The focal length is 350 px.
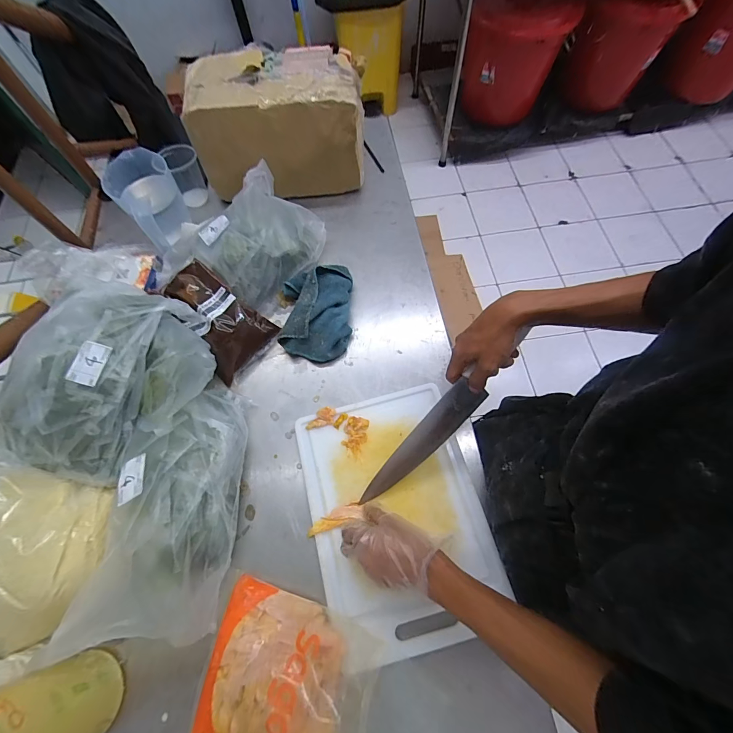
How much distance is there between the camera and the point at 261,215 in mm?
665

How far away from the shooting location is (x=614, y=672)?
0.293 m

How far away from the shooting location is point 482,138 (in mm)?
1928

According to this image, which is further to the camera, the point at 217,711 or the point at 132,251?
the point at 132,251

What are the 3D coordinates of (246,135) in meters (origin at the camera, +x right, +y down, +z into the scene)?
(-0.234, -0.452, 0.690)

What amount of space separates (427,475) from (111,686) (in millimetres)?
488

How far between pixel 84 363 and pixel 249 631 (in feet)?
1.397

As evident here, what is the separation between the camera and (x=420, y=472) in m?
0.545

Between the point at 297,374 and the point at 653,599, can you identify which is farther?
the point at 297,374

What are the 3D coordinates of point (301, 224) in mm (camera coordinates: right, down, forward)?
(-124, -270, 672)

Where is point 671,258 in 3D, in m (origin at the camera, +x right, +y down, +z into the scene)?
(1.444, -0.512, 1.674)

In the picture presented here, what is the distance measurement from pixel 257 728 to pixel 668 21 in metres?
2.852

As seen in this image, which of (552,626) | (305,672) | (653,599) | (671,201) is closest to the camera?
(653,599)

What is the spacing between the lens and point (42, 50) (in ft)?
2.727

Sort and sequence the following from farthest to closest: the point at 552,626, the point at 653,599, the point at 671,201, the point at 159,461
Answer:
the point at 671,201 → the point at 159,461 → the point at 552,626 → the point at 653,599

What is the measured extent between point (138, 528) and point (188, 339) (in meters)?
0.282

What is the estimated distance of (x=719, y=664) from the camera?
203 millimetres

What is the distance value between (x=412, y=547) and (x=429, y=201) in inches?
72.13

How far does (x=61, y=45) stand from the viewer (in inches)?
33.37

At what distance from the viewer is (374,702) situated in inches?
16.97

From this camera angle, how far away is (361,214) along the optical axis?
30.92 inches

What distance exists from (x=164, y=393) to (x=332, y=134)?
0.585m

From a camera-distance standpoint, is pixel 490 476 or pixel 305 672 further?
pixel 490 476
